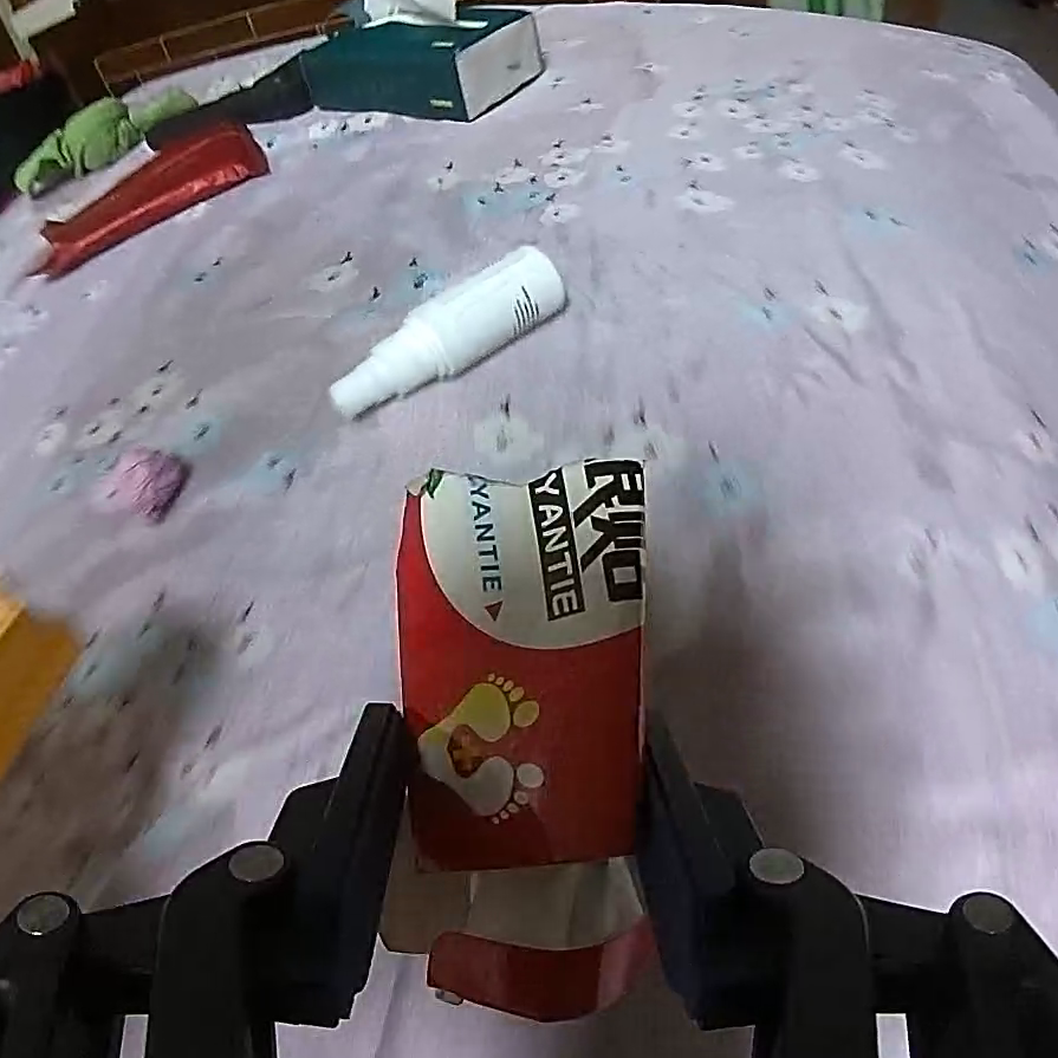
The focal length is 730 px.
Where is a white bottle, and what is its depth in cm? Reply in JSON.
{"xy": [455, 329], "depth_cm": 26.1}
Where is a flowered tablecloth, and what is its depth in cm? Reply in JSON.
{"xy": [874, 312], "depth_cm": 26.2}
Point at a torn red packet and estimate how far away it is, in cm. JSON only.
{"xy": [529, 669], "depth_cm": 10.8}
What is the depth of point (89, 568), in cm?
25.9
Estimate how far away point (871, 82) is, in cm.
37.9
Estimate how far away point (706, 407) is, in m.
0.248
